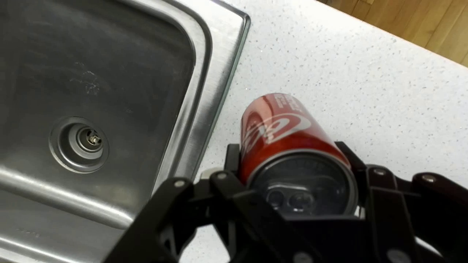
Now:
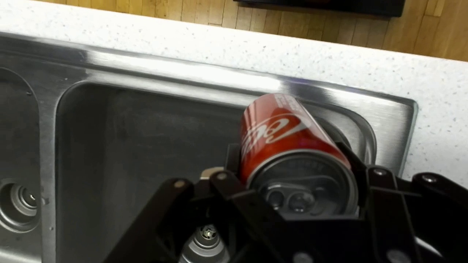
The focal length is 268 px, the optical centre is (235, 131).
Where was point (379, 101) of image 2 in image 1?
[220, 9]
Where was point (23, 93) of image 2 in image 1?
out of view
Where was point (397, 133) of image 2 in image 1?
[229, 40]
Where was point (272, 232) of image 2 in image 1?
on the gripper
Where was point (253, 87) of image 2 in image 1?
out of view
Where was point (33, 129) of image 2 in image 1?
out of view
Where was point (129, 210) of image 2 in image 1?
[9, 97]
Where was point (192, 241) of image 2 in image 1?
[75, 142]
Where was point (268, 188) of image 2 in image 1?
moved
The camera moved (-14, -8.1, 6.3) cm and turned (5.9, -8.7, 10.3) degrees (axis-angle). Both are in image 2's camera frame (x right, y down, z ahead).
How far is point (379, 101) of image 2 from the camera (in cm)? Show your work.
In image 1: (220, 9)
Lens distortion: small
With the camera's turn undone = (220, 9) rotated by (-5.9, 8.7, -10.3) degrees = (242, 42)
Disparity in x = 242 − 379 = -137 px
Pixels from centre = 242 − 235 = 7 px
Depth = (focal length × move right − pixels from centre × move ahead) / disparity = (268 × (-14) − 7 × 6.3) / (-137) = (-3752 − 44.1) / (-137) = -3796.1 / (-137) = 27.7 cm
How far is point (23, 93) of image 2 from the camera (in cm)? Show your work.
In image 1: out of view, so can't triangulate
Depth ≈ 45.1 cm
